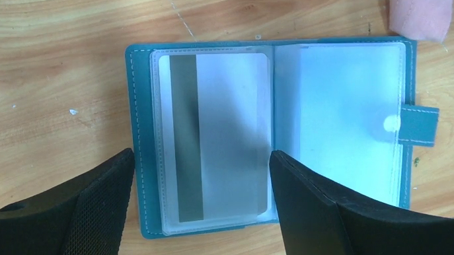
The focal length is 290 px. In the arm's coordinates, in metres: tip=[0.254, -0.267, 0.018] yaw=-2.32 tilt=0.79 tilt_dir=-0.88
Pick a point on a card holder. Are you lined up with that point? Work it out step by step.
Card holder: at (233, 100)
Going straight down, the gripper lands at: (205, 156)
Error right in the picture ≈ 0.012 m
Error up in the picture ≈ 0.029 m
Picture right, in the arm's axes = (cos(yaw), sin(yaw)) = (cos(-2.32), sin(-2.32)) = (-0.681, -0.732)
Picture up, in the arm's axes = (-sin(yaw), cos(yaw)) = (0.732, -0.681)
Move = error right * picture right + error up * picture up = 0.012 * (-0.681, -0.732) + 0.029 * (0.732, -0.681) = (0.013, -0.029) m
Target = tip + move = (0.254, -0.267) + (0.013, -0.029) = (0.267, -0.296) m
Length of the move = sqrt(0.013^2 + (-0.029)^2) = 0.032 m
Lined up (within 0.02 m)? 0.032 >= 0.02, so no
